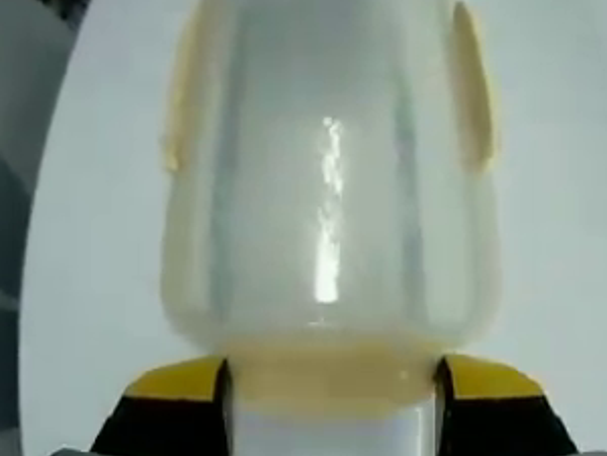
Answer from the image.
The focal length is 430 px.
How much distance separates the camera from the spot at pixel [593, 98]? (in mm) Tell me briefly.
Roughly 256 millimetres.
Between the spot at pixel [561, 325] and the spot at pixel [523, 294], how far is it? (in mm) Tell me briefly.
Roughly 34 millimetres.
Camera distance of the spot at pixel [25, 359]? (in mm) Tell me briefly.
Roughly 218 millimetres from the viewpoint.
Let me know the depth of the spot at pixel [561, 325]. (in mm) Tell me briefly.
Around 221 millimetres.
Q: distance between the spot at pixel [152, 134] and the spot at pixel [593, 98]? (in mm) Tell me briefly.
312 millimetres
